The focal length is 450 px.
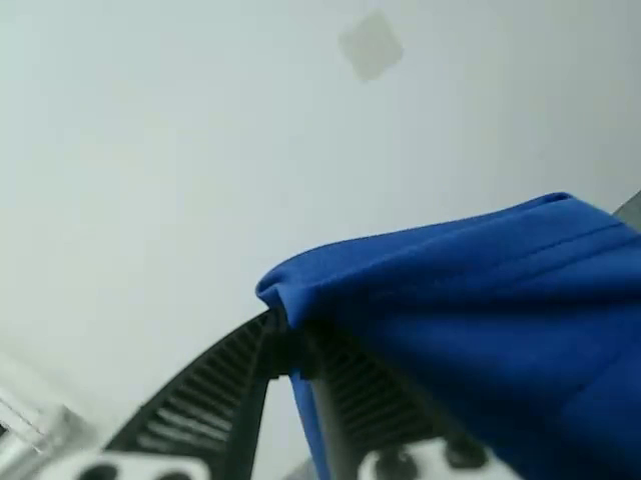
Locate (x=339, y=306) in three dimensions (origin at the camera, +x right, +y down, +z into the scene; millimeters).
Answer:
(6, 19, 133)

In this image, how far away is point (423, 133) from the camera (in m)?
0.55

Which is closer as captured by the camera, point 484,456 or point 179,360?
point 484,456

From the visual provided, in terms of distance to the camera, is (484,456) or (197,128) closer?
(484,456)

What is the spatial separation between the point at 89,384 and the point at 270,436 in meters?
0.23

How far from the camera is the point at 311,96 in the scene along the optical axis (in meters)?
0.52

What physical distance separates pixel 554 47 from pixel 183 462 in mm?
623

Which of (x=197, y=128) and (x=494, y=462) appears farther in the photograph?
(x=197, y=128)

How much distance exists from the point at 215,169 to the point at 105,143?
12.0cm

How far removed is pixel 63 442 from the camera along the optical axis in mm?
562

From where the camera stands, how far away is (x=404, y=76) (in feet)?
1.74

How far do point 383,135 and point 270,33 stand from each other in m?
0.17

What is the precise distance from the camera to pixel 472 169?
1.844 ft

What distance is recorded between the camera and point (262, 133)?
0.52 m

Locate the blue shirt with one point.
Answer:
(471, 301)

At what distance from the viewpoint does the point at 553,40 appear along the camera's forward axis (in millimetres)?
543

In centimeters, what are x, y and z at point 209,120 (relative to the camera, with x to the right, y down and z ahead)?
(-12.2, -13.6, 51.0)

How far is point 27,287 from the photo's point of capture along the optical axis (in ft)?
1.71
